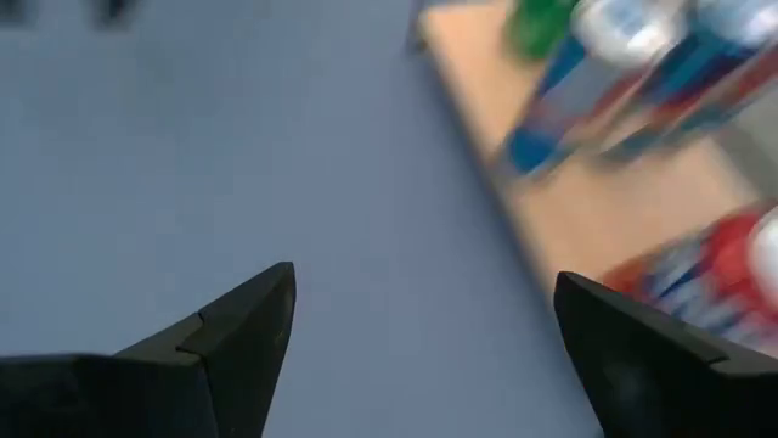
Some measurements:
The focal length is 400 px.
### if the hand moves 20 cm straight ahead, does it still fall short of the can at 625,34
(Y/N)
N

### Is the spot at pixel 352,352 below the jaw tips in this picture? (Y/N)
Y.

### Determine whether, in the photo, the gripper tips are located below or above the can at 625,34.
In the photo, the gripper tips are below the can at 625,34.

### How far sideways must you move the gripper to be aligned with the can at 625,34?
Laterally, the can at 625,34 lies away from the gripper tips by 10.9 cm right.

